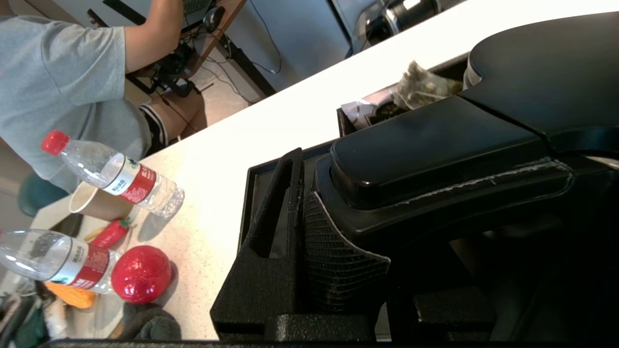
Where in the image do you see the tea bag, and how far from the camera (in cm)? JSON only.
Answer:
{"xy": [420, 89], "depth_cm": 27.5}

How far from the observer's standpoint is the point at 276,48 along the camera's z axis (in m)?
1.769

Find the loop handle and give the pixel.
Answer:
(434, 154)

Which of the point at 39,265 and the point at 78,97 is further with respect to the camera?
the point at 78,97

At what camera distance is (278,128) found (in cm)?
52.8

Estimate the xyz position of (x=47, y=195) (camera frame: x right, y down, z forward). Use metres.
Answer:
(-0.869, 0.054, 1.025)

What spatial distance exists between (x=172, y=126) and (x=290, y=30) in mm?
876

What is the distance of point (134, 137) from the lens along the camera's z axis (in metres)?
0.983

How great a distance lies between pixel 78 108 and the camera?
0.824 metres

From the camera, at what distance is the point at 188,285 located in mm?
454

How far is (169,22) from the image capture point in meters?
0.813

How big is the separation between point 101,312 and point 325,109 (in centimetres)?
50.1

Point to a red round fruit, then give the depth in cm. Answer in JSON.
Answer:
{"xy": [141, 274], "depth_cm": 42.7}

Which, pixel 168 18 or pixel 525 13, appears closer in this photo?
pixel 525 13

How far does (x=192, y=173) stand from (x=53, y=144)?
0.702 ft

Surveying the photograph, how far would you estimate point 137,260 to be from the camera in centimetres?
43.5

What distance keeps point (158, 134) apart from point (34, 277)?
0.855 meters

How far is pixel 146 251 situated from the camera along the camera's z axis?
44.9 centimetres

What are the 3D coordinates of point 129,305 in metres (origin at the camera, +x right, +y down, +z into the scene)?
(-0.269, 0.188, 0.463)

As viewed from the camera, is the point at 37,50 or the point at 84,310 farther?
the point at 37,50
